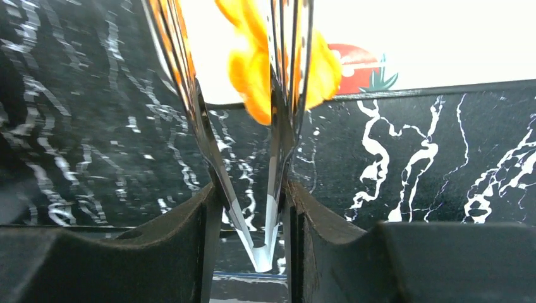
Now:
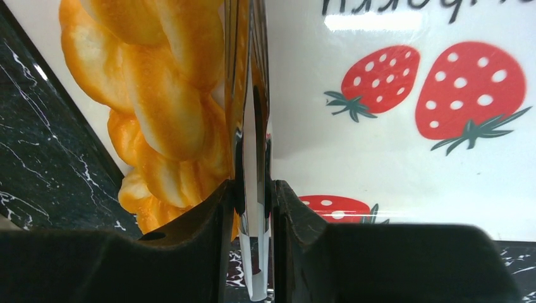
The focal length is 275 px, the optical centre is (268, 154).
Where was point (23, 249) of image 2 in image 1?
on the gripper
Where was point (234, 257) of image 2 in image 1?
[245, 171]
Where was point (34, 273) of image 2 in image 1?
on the gripper
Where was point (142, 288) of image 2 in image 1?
on the gripper
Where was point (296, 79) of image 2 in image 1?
out of view
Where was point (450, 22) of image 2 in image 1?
out of view
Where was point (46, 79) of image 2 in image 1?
out of view
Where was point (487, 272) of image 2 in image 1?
on the gripper
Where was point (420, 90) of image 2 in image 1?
out of view
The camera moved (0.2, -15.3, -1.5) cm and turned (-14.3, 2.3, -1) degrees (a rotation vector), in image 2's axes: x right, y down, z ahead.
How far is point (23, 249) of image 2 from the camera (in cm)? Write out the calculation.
Same point in image 1: it moves with the camera, so can't triangulate
Estimated depth ≈ 3.2 cm
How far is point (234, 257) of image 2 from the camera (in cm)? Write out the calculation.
Same point in image 1: (245, 171)
Lens distortion: small
Corrected for the turn = (245, 171) rotated by (14.3, -2.3, 1) degrees = (234, 101)
Parallax in y = 101 − 257 = -156 px
Pixels from centre = 101 − 154 = -53 px
Depth = (focal length × move down − pixels from centre × move ahead) / parallax = (275 × (-15.3) − (-53) × (-1.5)) / (-156) = (-4207.5 − 79.5) / (-156) = -4287 / (-156) = 27.5 cm
